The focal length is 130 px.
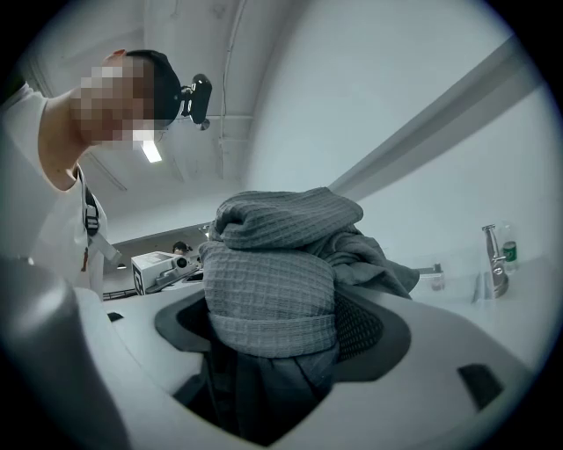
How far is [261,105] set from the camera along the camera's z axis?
1.30 metres

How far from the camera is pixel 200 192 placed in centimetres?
268.7

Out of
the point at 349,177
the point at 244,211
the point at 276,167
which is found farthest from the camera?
the point at 276,167

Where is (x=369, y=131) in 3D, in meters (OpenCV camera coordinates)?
(0.420, -0.420, 0.475)

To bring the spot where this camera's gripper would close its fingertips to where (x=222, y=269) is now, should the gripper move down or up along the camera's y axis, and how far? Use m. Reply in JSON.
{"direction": "up", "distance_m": 0.029}

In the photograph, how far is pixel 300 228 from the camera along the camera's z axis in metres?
0.07

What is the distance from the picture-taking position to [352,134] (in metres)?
0.56

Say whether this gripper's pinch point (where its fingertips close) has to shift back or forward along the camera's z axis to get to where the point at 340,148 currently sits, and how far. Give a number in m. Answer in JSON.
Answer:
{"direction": "forward", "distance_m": 0.539}

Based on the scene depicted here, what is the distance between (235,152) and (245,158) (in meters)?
0.24

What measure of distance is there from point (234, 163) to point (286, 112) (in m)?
1.86

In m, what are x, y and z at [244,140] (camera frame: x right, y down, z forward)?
(-0.553, -1.359, 1.975)

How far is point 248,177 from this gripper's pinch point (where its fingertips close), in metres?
2.51

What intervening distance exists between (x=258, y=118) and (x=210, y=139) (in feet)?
3.29

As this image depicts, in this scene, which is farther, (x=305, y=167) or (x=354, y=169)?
(x=305, y=167)

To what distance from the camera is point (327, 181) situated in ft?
2.63

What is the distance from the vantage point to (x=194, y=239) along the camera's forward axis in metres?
4.26

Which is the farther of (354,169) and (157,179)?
(157,179)

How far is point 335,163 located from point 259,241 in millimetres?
812

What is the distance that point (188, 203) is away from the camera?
2.55 metres

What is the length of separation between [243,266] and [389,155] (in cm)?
83.7

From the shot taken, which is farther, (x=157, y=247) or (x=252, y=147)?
(x=157, y=247)

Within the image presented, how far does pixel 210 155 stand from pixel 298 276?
289.9 cm

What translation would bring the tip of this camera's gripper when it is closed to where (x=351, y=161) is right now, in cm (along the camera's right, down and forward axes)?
(38.9, -37.1, 50.5)

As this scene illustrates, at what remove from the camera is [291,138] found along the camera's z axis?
39.89 inches

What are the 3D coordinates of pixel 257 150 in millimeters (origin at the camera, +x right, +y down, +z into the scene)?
(-296, -1004, 1732)

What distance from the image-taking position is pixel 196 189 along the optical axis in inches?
105.19

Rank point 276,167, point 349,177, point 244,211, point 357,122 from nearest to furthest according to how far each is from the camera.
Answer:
point 244,211 → point 357,122 → point 349,177 → point 276,167
